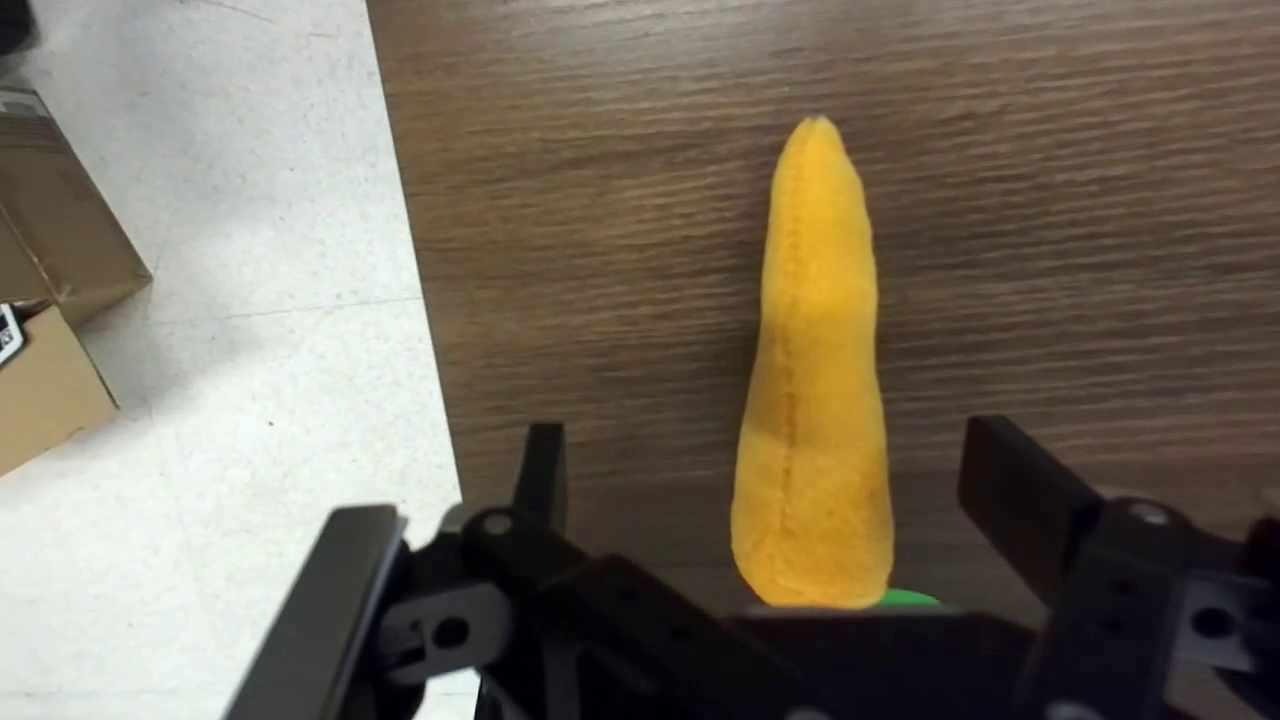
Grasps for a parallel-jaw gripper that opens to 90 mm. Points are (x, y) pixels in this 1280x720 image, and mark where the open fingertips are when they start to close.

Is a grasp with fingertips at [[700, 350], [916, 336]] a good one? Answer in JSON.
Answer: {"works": true}

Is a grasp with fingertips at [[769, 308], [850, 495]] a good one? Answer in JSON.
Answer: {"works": false, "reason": "too_narrow"}

